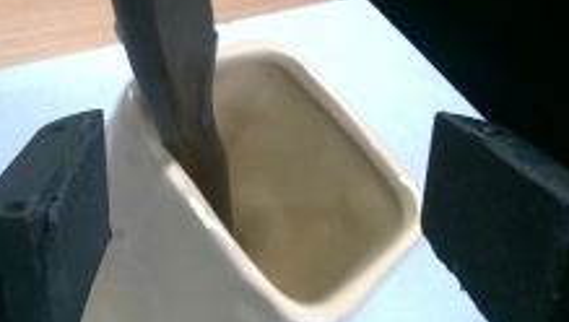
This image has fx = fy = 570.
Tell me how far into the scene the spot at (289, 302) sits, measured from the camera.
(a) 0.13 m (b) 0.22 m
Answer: a
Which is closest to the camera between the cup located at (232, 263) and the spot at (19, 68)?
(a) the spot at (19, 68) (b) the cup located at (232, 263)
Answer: b
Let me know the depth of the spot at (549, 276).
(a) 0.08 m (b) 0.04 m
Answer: a
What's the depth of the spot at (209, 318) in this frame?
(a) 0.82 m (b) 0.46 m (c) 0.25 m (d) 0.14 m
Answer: d
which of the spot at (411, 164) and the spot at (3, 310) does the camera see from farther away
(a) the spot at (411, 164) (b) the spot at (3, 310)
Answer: a
